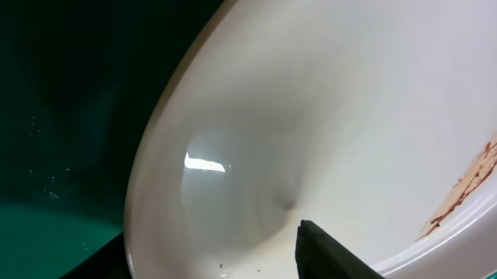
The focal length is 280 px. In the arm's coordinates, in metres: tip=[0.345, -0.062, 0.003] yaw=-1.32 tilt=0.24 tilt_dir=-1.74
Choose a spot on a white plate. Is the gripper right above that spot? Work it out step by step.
White plate: at (323, 122)
Going straight down, the gripper lands at: (221, 225)
Offset right in the picture ≈ 0.035 m
Offset up in the picture ≈ 0.034 m
Picture right, in the arm's axes = (cos(yaw), sin(yaw)) = (cos(-1.32), sin(-1.32)) = (0.248, -0.969)
Picture up, in the arm's axes = (-sin(yaw), cos(yaw)) = (0.969, 0.248)
Move = offset right × picture right + offset up × picture up = 0.035 × (0.248, -0.969) + 0.034 × (0.969, 0.248) = (0.042, -0.025) m
New position = tip + move = (0.345, -0.062) + (0.042, -0.025) = (0.387, -0.087) m
Distance to move = √(0.042² + (-0.025)²) = 0.049 m
Lined up (within 0.02 m)? 0.049 ≥ 0.02, so no
